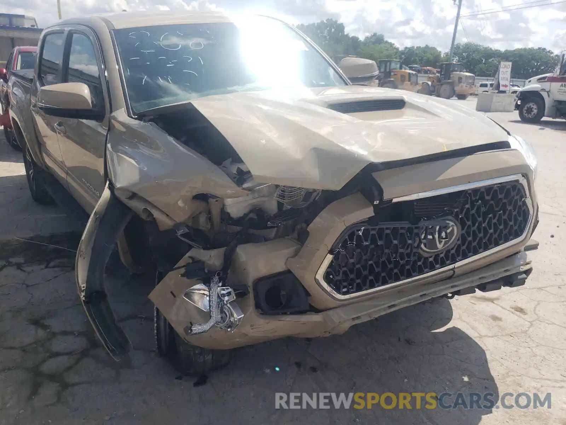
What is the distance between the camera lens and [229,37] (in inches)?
127

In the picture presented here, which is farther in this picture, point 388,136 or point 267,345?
point 267,345

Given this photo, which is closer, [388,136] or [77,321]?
[388,136]

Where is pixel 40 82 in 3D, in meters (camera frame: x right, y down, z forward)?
(-2.22, -1.19, 4.12)

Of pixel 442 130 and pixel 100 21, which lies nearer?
pixel 442 130

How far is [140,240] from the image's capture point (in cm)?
273

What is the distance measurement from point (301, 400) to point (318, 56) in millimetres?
2678

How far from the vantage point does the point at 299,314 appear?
6.57 ft

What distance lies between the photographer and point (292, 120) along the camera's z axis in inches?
81.6

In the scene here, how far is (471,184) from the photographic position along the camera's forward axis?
82.0 inches

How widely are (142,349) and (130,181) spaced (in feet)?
3.87

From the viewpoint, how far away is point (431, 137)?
213 cm

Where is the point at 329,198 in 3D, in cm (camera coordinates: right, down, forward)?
(21, -6, 201)

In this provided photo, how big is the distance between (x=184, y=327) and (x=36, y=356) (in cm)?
121

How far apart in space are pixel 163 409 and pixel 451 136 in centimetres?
198

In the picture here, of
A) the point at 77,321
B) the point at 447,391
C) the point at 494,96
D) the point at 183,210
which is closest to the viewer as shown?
the point at 183,210

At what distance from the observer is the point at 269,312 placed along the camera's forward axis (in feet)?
6.50

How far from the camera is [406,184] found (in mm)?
1923

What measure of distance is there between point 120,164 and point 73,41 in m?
1.75

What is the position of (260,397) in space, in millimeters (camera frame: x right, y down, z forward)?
(-121, 984, 2395)

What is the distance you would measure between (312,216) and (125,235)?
1.31m

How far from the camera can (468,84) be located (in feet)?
93.2

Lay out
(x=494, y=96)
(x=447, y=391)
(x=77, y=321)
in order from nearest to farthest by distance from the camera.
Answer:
(x=447, y=391) < (x=77, y=321) < (x=494, y=96)
